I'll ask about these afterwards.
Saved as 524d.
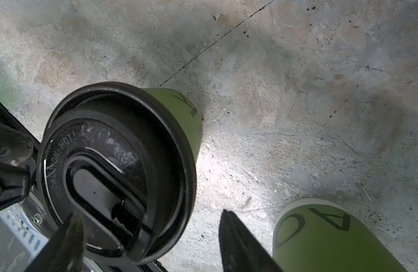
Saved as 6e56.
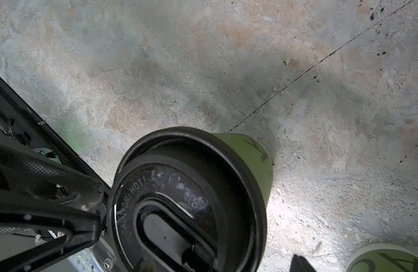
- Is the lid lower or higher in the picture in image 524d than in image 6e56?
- higher
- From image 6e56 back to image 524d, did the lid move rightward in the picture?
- no
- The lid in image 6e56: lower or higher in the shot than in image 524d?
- lower
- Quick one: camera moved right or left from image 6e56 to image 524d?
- right
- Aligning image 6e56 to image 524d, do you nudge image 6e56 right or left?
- left
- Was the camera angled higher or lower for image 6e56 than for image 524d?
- higher
